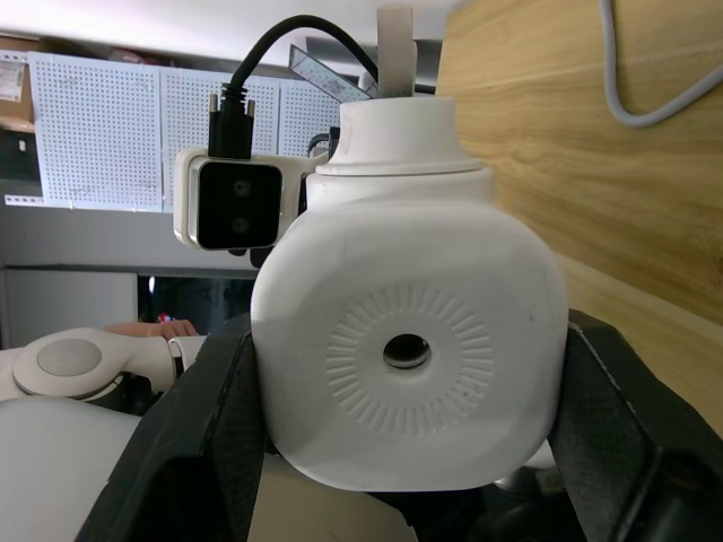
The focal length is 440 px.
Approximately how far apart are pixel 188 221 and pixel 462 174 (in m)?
0.159

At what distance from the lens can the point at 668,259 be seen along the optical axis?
0.257 m

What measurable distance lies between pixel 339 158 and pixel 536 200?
1.154ft

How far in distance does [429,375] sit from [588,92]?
1.092ft

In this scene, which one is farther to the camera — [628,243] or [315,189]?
[628,243]

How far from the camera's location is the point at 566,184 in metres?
0.349

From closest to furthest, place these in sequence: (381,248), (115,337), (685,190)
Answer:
(381,248)
(685,190)
(115,337)

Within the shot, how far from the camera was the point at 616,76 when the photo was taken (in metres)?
0.300

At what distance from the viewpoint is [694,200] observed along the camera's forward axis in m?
0.242

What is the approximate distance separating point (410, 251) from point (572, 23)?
37.7 centimetres

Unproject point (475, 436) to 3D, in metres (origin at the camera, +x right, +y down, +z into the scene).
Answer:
(0.022, 0.031, 0.084)

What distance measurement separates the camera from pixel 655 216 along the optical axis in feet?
0.875

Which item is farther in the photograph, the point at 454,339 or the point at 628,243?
the point at 628,243

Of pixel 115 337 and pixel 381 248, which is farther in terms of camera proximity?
pixel 115 337

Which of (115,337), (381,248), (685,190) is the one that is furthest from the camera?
(115,337)

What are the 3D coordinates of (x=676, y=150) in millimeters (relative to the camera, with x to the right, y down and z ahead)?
(185, -72, 254)

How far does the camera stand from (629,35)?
29.0 cm

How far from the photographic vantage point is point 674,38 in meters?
0.258

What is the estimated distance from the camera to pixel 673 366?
0.825 ft

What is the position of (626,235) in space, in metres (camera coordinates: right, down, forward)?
(0.176, -0.025, 0.288)

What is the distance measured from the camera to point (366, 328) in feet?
0.257

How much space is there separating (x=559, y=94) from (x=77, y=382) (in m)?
0.436

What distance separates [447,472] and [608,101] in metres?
0.310
